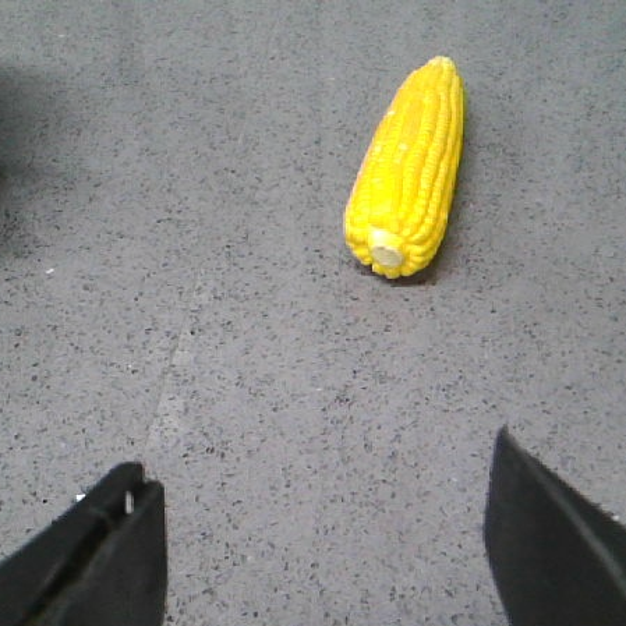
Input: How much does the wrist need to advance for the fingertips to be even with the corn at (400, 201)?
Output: 23.7 centimeters
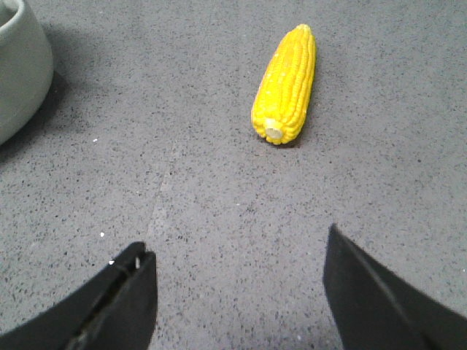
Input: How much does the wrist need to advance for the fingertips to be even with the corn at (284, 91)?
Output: 24.4 centimeters
